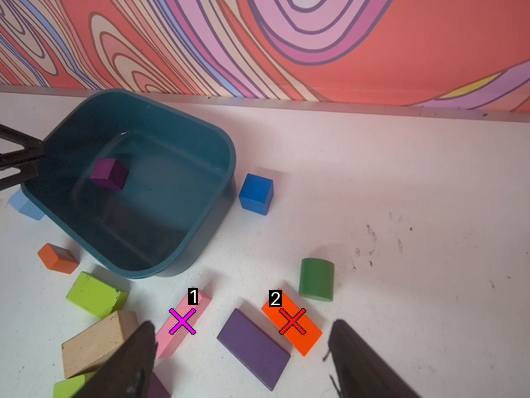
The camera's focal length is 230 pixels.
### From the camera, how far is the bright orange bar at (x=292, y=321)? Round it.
about 0.21 metres

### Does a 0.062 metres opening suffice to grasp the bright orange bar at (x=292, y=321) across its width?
yes

